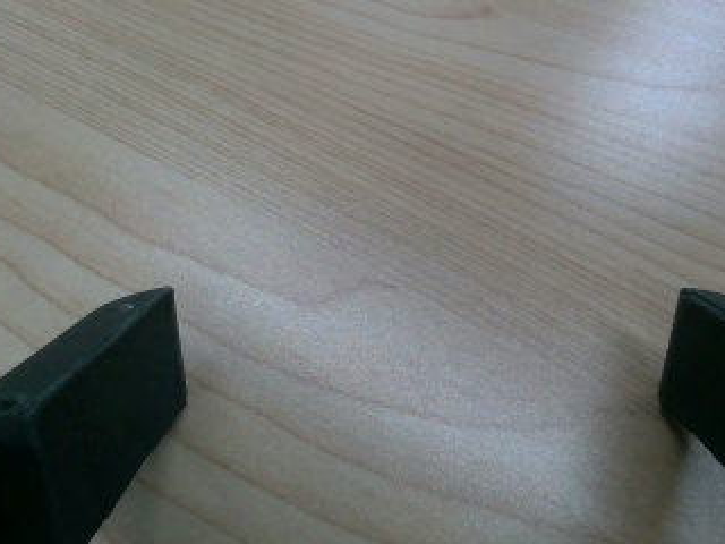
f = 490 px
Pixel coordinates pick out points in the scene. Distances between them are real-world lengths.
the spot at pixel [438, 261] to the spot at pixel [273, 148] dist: 2.4 in.
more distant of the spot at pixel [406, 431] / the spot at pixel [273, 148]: The spot at pixel [273, 148].
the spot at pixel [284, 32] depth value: 6.8 in.
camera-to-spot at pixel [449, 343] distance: 4.7 in.
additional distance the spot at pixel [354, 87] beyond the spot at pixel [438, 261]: 1.1 in.
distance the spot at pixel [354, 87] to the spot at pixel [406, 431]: 4.2 in.
